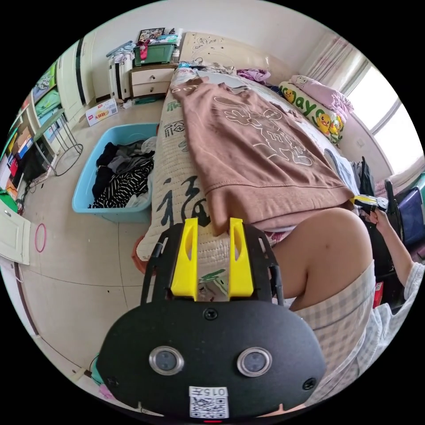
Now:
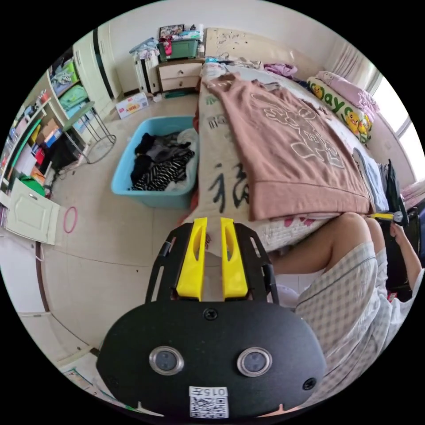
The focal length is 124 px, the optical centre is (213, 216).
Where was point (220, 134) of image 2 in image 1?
[174, 143]
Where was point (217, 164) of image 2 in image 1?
[166, 180]
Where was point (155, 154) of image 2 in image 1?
[116, 166]
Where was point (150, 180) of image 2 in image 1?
[111, 195]
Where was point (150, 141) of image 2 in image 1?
[113, 152]
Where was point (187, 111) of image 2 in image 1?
[155, 118]
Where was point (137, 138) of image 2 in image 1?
[99, 149]
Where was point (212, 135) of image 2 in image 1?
[166, 145]
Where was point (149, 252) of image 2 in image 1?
[118, 271]
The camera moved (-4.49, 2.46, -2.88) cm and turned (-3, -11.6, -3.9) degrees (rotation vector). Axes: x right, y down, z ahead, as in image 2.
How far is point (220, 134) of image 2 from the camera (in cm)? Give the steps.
In image 1: (174, 143)
Lens distortion: too large to triangulate
Estimated depth ≈ 27.5 cm
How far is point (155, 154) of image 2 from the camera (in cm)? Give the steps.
In image 1: (116, 166)
Lens distortion: too large to triangulate
Estimated depth ≈ 54.5 cm
